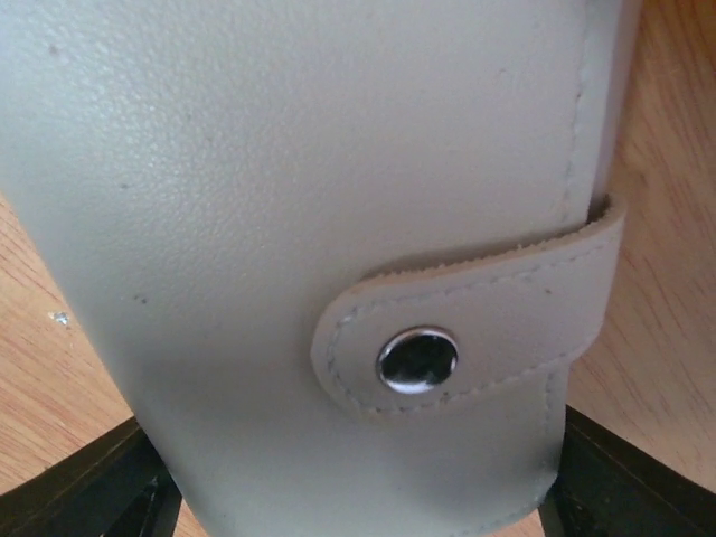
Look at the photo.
[request] In this image, which is closer: the point at (407, 329) or the point at (653, 264)?
[reply] the point at (407, 329)
[request] What's the z-distance of the point at (562, 378) from the camera? Write numbers in words.
[reply] three inches
[request] Could you estimate how far the point at (172, 214) is from the camera? Write numbers in words.
[reply] two inches
[request] Order the point at (150, 113) and the point at (110, 505) by distance to the camera: which is closest?
[reply] the point at (150, 113)
[request] I need the actual distance from the point at (338, 476) to the point at (150, 113), not the on-screen one. Write numbers in words.
[reply] two inches
